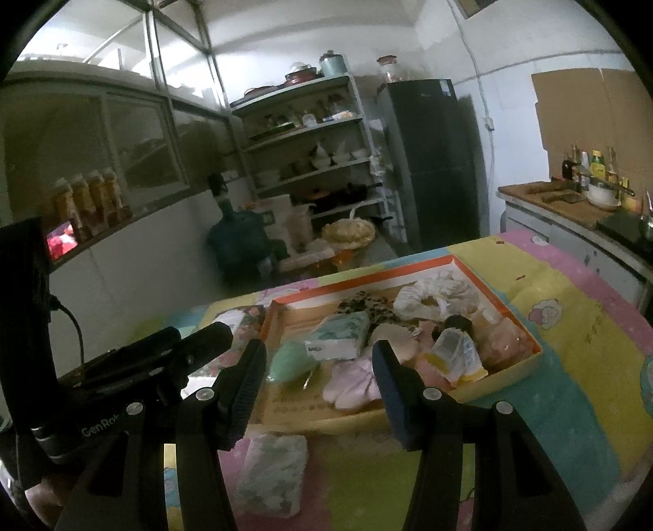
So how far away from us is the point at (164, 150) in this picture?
0.937 metres
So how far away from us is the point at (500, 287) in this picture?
0.298 metres
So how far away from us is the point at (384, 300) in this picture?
0.330 metres
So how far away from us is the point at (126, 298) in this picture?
0.523 metres
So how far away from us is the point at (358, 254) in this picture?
1.257 metres
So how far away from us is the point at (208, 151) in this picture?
1.445 metres
